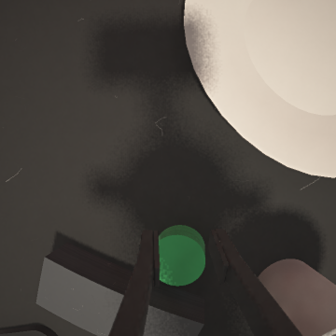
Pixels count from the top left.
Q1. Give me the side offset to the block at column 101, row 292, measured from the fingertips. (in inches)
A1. left: 1.9

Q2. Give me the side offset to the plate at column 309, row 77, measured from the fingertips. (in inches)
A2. right: 3.7

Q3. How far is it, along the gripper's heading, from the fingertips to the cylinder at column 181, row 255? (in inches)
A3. 0.8

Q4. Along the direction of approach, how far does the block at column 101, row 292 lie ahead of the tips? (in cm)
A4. 1.2

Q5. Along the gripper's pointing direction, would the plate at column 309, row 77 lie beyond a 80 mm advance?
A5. No

